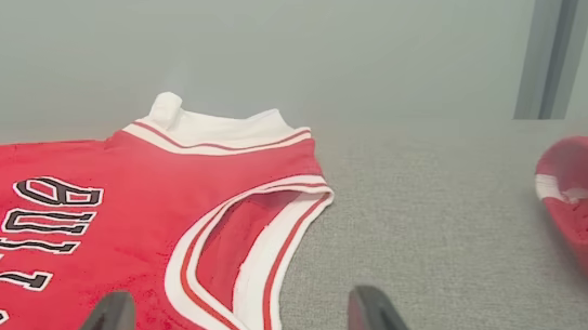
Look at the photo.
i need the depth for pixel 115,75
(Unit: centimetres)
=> 79.0 cm.
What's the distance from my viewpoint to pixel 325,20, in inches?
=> 28.9 in.
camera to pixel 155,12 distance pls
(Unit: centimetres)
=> 74.5 cm.
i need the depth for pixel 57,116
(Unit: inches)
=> 32.6 in.
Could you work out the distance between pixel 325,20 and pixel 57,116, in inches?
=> 17.2 in.
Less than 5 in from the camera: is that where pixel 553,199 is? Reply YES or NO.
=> NO.
